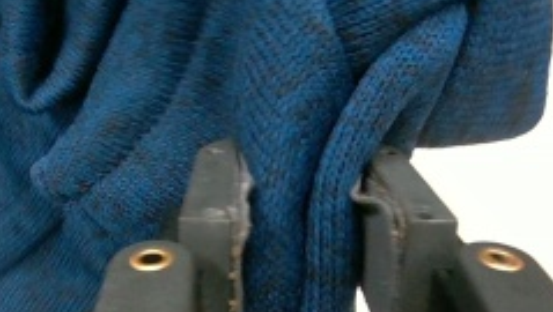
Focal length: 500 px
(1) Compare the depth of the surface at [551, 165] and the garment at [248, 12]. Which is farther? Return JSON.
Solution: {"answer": "surface at [551, 165]"}
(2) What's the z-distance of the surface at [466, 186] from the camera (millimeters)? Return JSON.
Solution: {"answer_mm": 224}
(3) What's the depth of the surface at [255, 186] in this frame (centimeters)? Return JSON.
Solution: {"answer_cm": 9}
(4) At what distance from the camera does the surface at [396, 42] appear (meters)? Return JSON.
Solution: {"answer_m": 0.09}
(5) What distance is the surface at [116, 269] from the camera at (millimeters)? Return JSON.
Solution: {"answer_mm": 64}
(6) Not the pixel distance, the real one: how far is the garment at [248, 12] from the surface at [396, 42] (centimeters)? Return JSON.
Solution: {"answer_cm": 3}
